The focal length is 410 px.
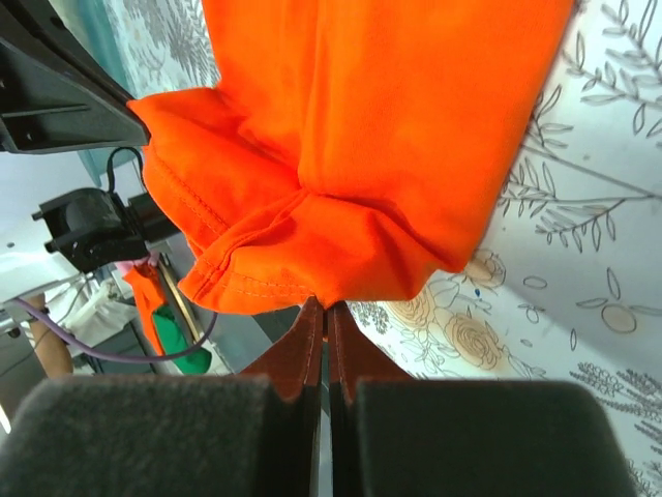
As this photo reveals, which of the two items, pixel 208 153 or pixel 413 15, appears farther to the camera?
pixel 208 153

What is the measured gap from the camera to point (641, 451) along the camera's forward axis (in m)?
0.129

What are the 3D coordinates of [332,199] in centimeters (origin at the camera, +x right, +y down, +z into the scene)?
(0.0, -2.3, 17.4)

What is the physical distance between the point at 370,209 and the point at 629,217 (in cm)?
8.5

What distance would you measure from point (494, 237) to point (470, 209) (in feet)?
0.047

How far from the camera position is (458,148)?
0.421ft

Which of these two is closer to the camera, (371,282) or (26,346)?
(371,282)

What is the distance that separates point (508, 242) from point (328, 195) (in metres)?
0.077

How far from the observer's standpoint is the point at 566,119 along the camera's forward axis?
105 mm

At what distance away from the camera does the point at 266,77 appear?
0.697ft

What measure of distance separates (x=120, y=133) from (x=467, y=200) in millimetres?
206

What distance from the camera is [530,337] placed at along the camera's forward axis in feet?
0.481

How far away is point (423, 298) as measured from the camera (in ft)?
0.623

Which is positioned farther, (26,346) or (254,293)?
(26,346)

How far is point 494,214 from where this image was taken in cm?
13.7

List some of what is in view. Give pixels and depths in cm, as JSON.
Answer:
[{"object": "hem", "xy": [271, 295], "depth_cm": 15.4}]

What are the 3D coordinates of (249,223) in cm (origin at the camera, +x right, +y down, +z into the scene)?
(-3.6, -1.3, 17.8)

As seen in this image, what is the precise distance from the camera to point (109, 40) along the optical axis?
0.493 m
